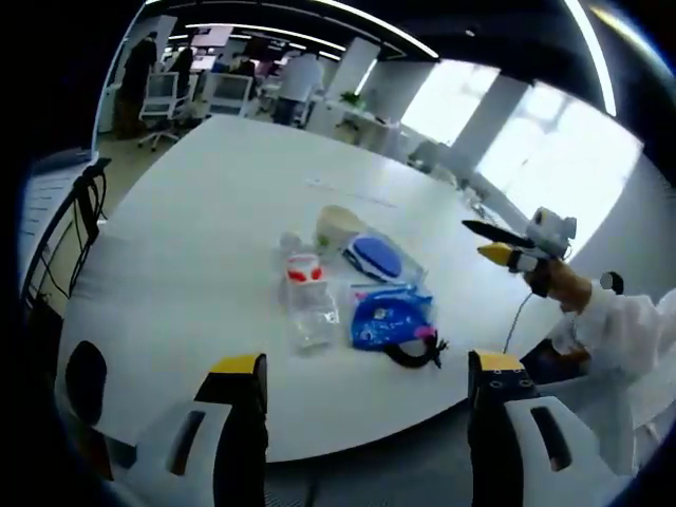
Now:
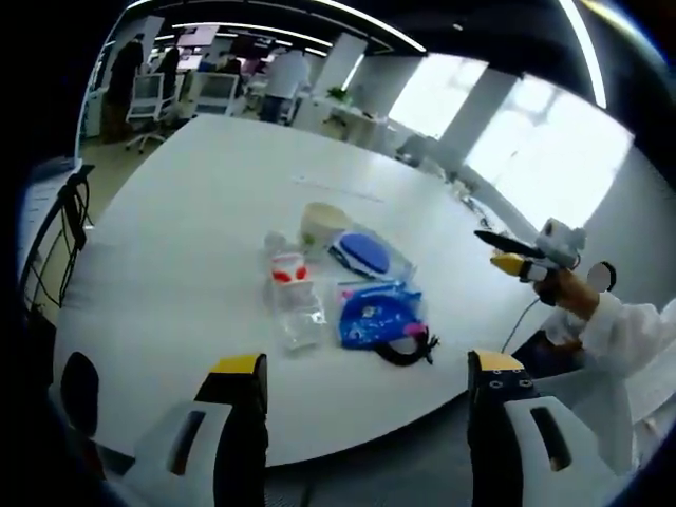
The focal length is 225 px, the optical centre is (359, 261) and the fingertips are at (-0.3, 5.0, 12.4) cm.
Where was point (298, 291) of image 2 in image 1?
[313, 291]
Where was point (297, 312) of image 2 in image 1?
[311, 311]
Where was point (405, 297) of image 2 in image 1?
[416, 300]
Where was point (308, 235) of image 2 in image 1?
[323, 236]
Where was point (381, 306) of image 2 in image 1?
[393, 309]
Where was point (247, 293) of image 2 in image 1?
[261, 292]
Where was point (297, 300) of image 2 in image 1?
[311, 300]
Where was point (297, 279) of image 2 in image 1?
[312, 279]
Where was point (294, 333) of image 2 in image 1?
[307, 331]
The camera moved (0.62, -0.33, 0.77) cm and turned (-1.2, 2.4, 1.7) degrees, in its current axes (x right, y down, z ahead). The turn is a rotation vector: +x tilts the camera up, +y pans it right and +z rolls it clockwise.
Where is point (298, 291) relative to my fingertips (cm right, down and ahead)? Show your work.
In image 1: (313, 291)
Lens distortion: small
Corrected for the turn = (313, 291) rotated by (1.2, -2.4, -1.7) degrees = (304, 288)
Parallax in x = 304 − 298 = 6 px, too small to triangulate
Depth by eye ≈ 26.5 cm
Right of the camera ≈ -7.4 cm
Down from the camera ≈ 3.7 cm
Offset = (right, down, depth) − fingertips = (-7.4, 3.7, 26.5) − (-0.3, 5.0, 12.4) = (-7.1, -1.3, 14.1) cm
Is that point where the fingertips would close? no
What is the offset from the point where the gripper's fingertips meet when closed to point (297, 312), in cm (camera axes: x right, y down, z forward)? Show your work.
In image 1: (311, 311)
Lens distortion: small
Corrected for the turn = (311, 311) rotated by (1.2, -2.4, -1.7) degrees = (303, 308)
Parallax in x = 303 − 297 = 6 px, too small to triangulate
Depth by eye ≈ 26.5 cm
Right of the camera ≈ -7.7 cm
Down from the camera ≈ 6.3 cm
Offset = (right, down, depth) − fingertips = (-7.7, 6.3, 26.5) − (-0.3, 5.0, 12.4) = (-7.4, 1.3, 14.1) cm
Is that point where the fingertips would close? no
